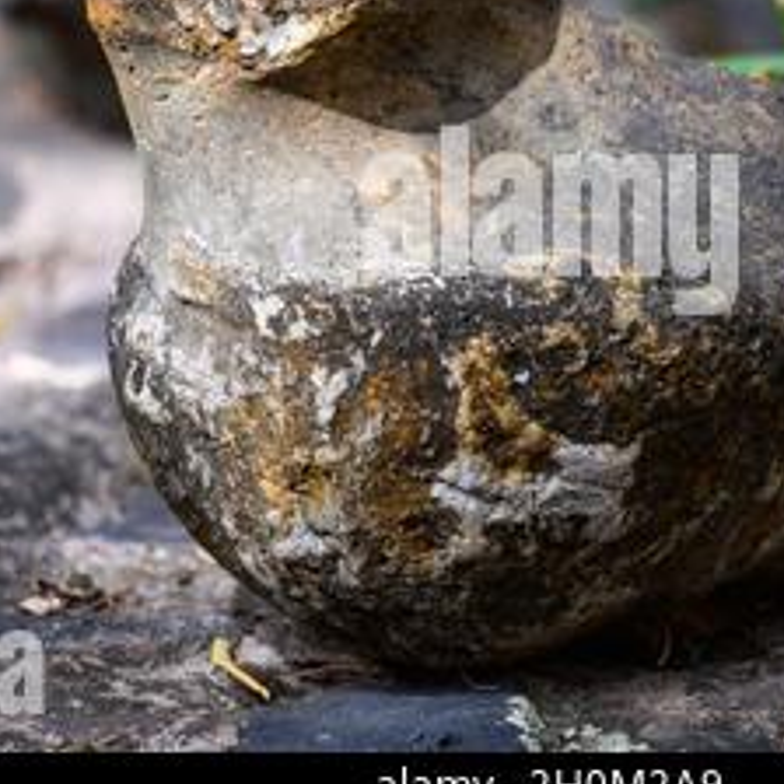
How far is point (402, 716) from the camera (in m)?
1.748
